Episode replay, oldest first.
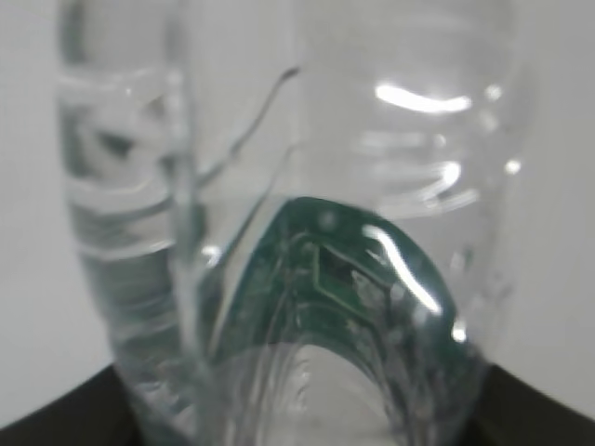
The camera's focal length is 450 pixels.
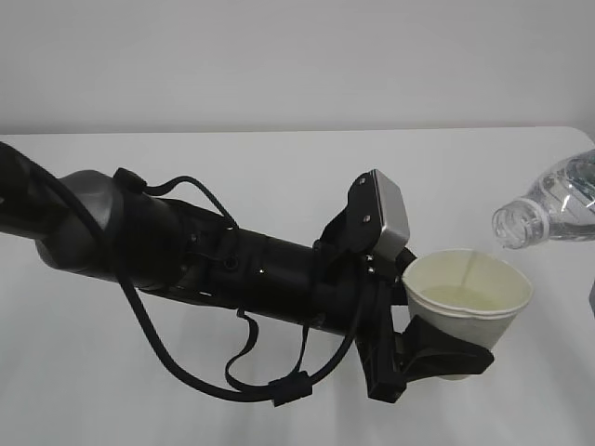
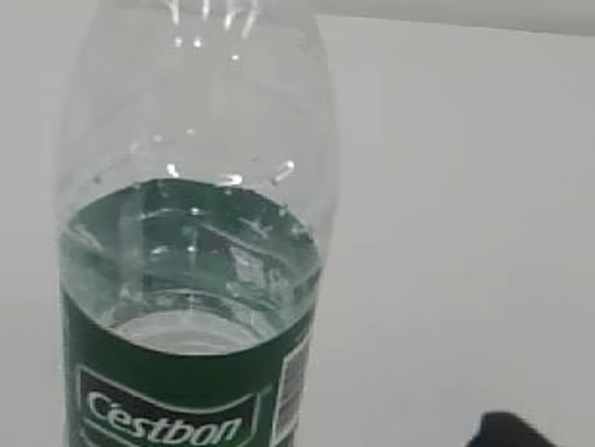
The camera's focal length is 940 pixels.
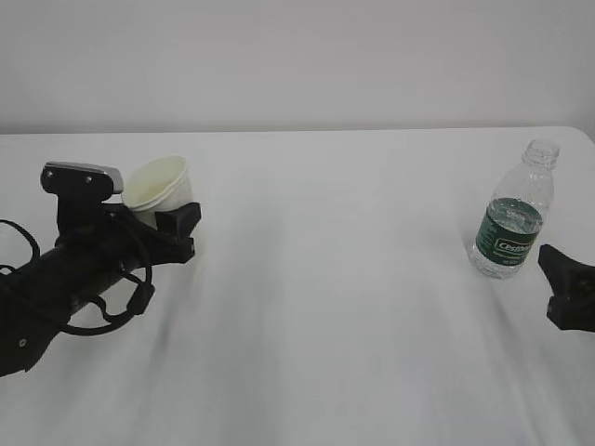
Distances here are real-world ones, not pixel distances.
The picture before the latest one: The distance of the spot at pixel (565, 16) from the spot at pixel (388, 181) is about 188 mm.
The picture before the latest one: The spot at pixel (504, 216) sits 371 mm from the camera.
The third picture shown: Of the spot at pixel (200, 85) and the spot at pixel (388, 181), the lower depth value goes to the spot at pixel (200, 85).
